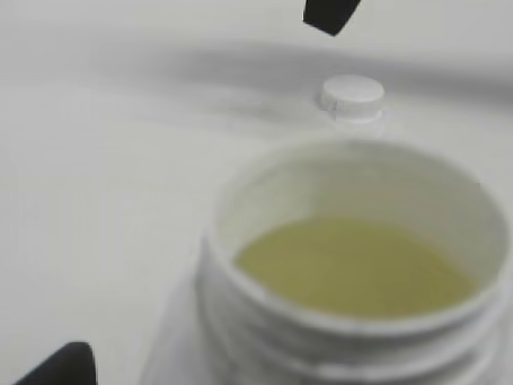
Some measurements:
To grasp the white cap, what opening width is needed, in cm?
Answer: Just about 4 cm.
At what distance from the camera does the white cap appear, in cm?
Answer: It's 33 cm away.
